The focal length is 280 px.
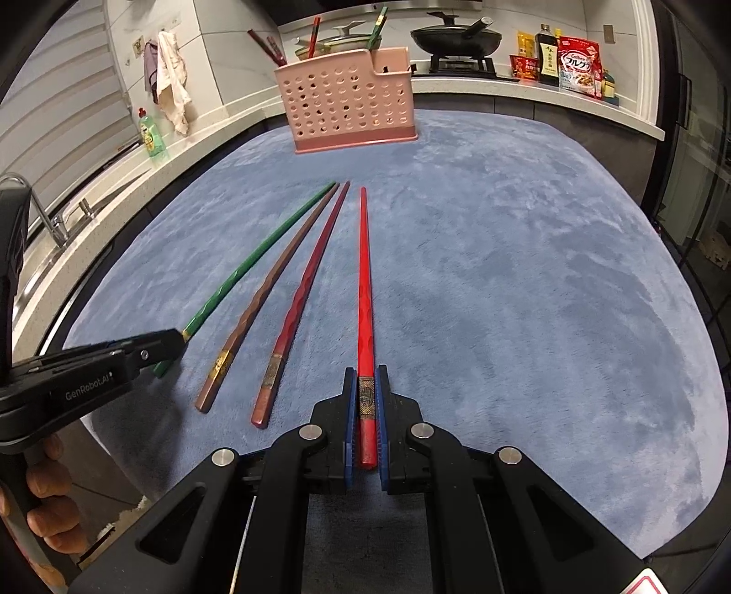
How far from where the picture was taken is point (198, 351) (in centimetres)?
16.0

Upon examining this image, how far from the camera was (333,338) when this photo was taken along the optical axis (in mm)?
154

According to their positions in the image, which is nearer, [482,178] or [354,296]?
[354,296]

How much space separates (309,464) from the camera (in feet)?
0.212

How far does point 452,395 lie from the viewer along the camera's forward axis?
123 mm

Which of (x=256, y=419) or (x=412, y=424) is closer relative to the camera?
(x=412, y=424)

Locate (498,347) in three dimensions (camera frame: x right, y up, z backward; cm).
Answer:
(6.7, -2.1, -13.4)

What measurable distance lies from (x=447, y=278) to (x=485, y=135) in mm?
325

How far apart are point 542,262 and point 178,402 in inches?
9.98

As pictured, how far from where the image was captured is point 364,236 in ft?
0.673

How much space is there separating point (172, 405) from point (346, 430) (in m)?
0.131

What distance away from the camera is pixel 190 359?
15.8 centimetres

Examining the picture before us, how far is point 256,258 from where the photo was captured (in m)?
0.210

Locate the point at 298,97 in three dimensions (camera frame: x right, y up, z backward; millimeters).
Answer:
(-96, 290, -304)

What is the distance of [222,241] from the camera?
240 mm

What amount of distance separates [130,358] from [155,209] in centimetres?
46.4

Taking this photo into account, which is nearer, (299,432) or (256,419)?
(299,432)

